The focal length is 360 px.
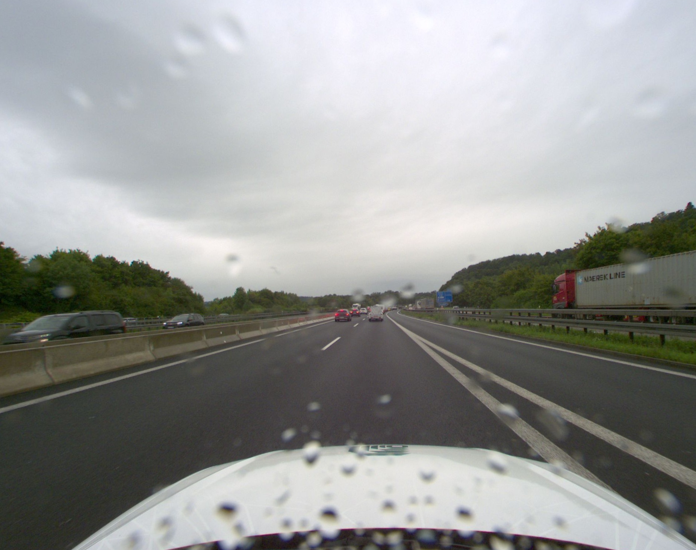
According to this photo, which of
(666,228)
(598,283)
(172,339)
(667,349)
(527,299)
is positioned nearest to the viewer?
(667,349)

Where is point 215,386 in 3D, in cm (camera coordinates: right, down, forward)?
(-265, 224, 743)

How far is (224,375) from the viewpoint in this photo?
28.3 ft

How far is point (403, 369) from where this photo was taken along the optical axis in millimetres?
8800

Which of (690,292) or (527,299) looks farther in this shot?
(527,299)

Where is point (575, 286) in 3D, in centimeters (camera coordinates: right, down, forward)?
(1652, 79, 2528)

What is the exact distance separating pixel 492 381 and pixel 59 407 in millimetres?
7703

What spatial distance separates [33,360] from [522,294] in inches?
2517

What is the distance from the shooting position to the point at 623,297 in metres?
20.2

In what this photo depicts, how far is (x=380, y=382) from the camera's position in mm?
7285

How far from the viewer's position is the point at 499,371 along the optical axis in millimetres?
8090

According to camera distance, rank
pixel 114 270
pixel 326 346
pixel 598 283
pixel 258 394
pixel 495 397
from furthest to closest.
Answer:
pixel 114 270, pixel 598 283, pixel 326 346, pixel 258 394, pixel 495 397

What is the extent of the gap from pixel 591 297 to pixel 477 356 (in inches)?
690

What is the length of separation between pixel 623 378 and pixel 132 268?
295 ft

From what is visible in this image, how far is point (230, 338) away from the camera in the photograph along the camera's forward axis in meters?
17.4

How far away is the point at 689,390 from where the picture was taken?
5.85 meters

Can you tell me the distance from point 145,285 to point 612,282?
86.3 m

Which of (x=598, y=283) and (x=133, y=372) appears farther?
(x=598, y=283)

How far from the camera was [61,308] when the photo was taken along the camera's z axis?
177 ft

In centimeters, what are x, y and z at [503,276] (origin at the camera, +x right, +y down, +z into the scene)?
(3370, 32, 7634)

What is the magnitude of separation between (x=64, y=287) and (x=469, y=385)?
197ft

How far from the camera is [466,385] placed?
22.2 feet

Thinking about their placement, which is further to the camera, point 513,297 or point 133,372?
point 513,297
